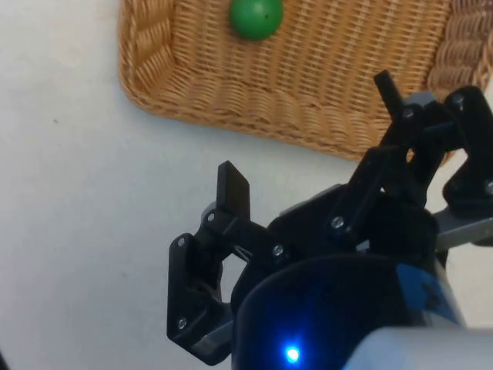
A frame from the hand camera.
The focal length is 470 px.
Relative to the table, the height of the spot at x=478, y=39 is 52 millimetres.
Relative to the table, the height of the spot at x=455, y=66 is 39 millimetres.
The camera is 446 millimetres above the table.
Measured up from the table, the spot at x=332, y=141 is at 61 millimetres.
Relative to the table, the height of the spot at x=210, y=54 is 15 millimetres.
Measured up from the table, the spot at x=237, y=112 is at 53 millimetres.
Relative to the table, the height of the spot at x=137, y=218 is 0 millimetres.
